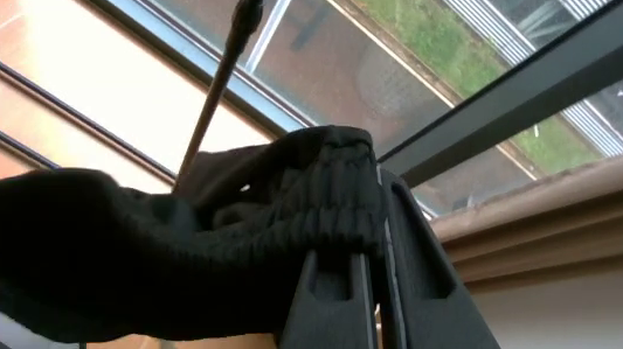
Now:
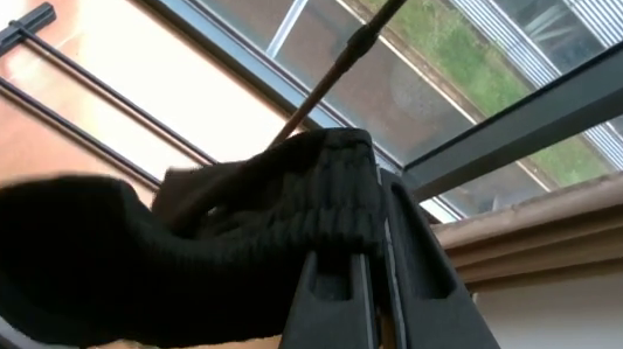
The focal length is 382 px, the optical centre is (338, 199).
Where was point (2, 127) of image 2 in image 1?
out of view
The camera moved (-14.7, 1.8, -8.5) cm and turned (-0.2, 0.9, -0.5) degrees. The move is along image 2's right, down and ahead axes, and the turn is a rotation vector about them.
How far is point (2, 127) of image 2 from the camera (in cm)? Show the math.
Match in image 1: out of view, so can't triangulate
Depth ≈ 96.9 cm
